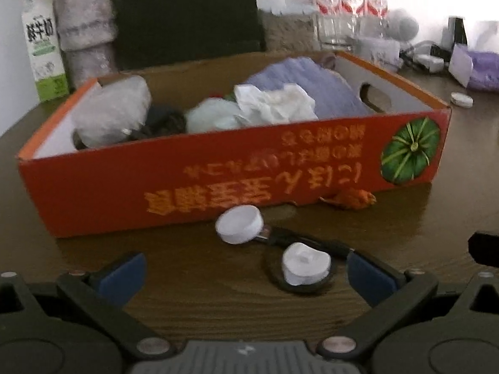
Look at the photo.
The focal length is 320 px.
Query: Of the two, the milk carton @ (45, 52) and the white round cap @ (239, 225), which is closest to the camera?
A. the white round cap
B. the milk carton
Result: A. the white round cap
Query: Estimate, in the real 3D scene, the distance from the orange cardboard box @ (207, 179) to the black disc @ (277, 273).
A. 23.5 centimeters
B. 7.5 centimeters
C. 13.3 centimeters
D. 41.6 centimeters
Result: B. 7.5 centimeters
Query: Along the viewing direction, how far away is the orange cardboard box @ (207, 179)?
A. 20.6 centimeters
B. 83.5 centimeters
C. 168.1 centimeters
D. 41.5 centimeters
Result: A. 20.6 centimeters
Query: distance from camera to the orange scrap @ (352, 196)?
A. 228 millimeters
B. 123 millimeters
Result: A. 228 millimeters
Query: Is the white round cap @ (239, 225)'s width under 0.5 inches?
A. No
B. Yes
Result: A. No
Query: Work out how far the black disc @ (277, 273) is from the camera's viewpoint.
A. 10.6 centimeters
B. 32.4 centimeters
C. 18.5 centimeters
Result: C. 18.5 centimeters
